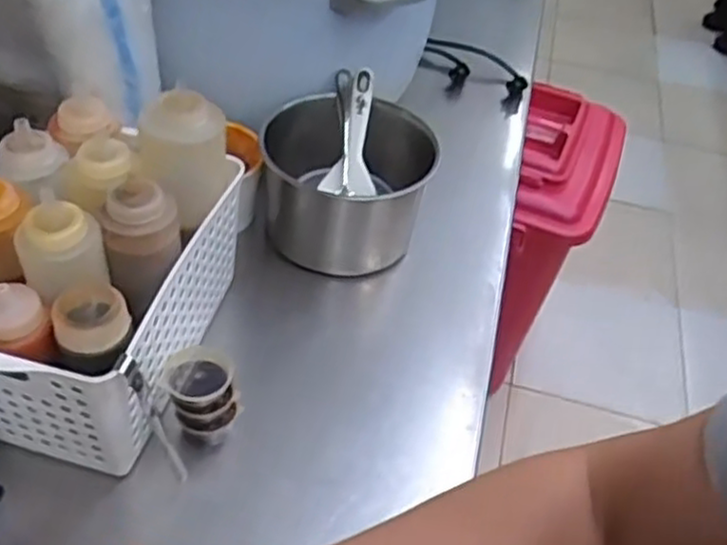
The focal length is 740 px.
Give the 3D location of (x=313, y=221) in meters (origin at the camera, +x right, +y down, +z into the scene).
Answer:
(-0.048, -0.048, 0.700)

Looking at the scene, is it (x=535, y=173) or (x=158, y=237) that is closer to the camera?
(x=158, y=237)

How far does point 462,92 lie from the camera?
1.095 meters

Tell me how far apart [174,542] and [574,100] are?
134.2 cm

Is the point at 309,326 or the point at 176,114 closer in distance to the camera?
the point at 176,114

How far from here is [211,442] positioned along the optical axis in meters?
0.594

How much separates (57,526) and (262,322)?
250 millimetres

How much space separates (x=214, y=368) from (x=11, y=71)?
1.186 feet

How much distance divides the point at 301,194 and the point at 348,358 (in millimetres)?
159

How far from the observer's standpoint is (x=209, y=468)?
0.580 metres

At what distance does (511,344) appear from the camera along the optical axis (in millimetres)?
1467

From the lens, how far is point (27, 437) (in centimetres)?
54.7

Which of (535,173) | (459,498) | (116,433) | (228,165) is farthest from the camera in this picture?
(535,173)

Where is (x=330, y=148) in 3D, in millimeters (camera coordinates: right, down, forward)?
(-37, -138, 825)

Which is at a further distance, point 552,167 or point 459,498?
point 552,167

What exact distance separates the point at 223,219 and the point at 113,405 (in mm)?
195

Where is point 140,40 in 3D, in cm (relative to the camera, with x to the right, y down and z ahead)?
(-19.3, -20.1, 63.1)

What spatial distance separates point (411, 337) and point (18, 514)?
1.243 feet

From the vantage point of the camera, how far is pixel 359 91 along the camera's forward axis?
2.564 feet

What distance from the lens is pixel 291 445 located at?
606 millimetres

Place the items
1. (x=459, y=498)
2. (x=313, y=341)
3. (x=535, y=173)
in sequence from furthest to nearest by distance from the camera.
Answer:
(x=535, y=173) > (x=313, y=341) > (x=459, y=498)

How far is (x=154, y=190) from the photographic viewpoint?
0.526m

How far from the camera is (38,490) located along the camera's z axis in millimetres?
577
